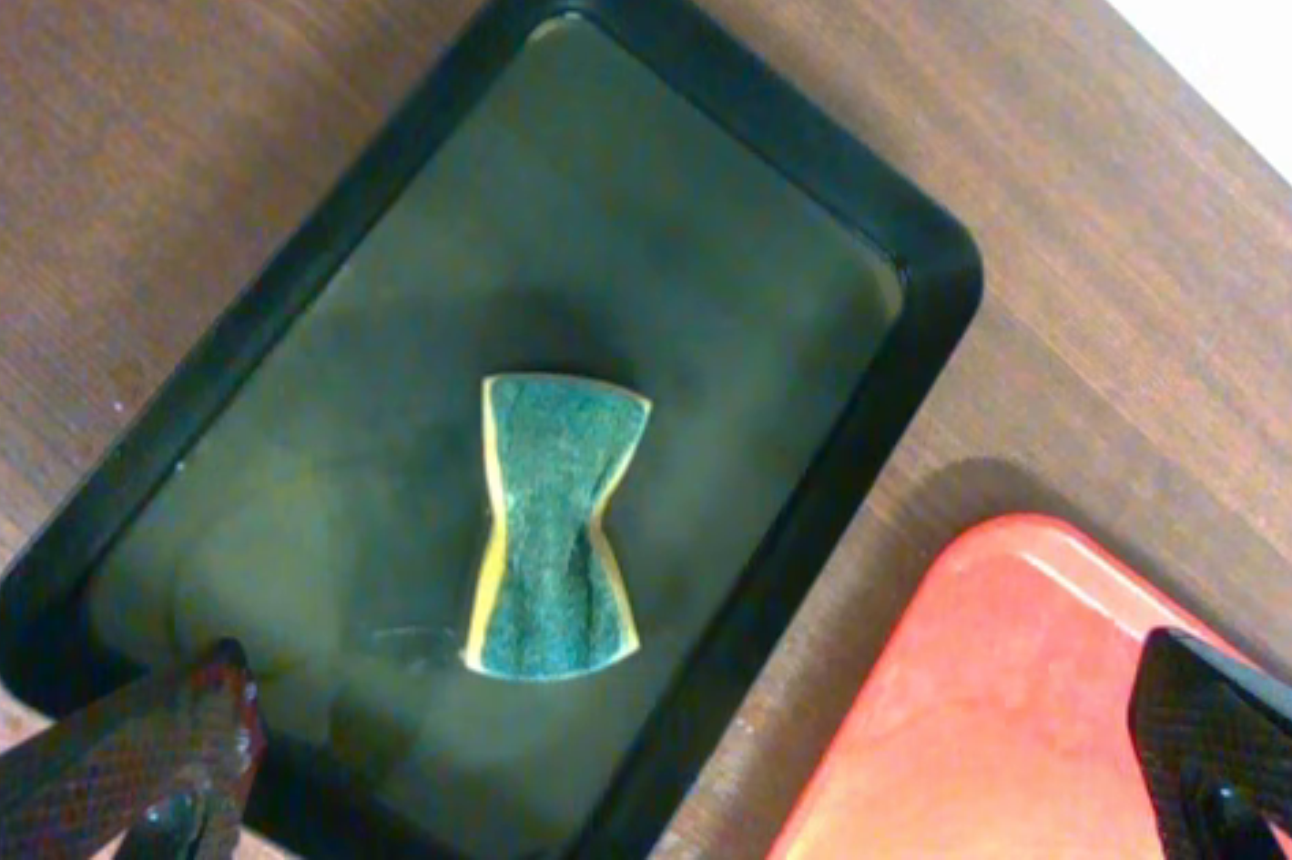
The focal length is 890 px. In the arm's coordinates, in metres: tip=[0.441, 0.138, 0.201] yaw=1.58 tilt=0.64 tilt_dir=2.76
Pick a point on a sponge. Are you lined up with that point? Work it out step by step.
Sponge: pixel (550, 618)
Spot straight below the gripper: (531, 552)
Offset right in the picture ≈ 0.006 m
Offset up in the picture ≈ -0.020 m
Picture right, in the arm's axes = (cos(yaw), sin(yaw)) = (cos(1.58), sin(1.58)) = (-0.009, 1.000)
Picture up, in the arm's axes = (-sin(yaw), cos(yaw)) = (-1.000, -0.009)
Move = offset right × picture right + offset up × picture up = 0.006 × (-0.009, 1.000) + (-0.020) × (-1.000, -0.009) = (0.020, 0.006) m
Target = tip + move = (0.441, 0.138) + (0.020, 0.006) = (0.461, 0.144) m
Length of the move = √(0.020² + 0.006²) = 0.021 m
Lined up (within 0.02 m)? 0.021 ≥ 0.02, so no
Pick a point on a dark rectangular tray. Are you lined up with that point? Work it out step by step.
Dark rectangular tray: pixel (605, 217)
Spot straight below the gripper: (531, 552)
Offset right in the picture ≈ 0.024 m
Offset up in the picture ≈ 0.115 m
Picture right, in the arm's axes = (cos(yaw), sin(yaw)) = (cos(1.58), sin(1.58)) = (-0.009, 1.000)
Picture up, in the arm's axes = (-sin(yaw), cos(yaw)) = (-1.000, -0.009)
Move = offset right × picture right + offset up × picture up = 0.024 × (-0.009, 1.000) + 0.115 × (-1.000, -0.009) = (-0.115, 0.023) m
Target = tip + move = (0.441, 0.138) + (-0.115, 0.023) = (0.326, 0.161) m
Length of the move = √((-0.115)² + 0.023²) = 0.117 m
Lined up (within 0.02 m)? 0.117 ≥ 0.02, so no
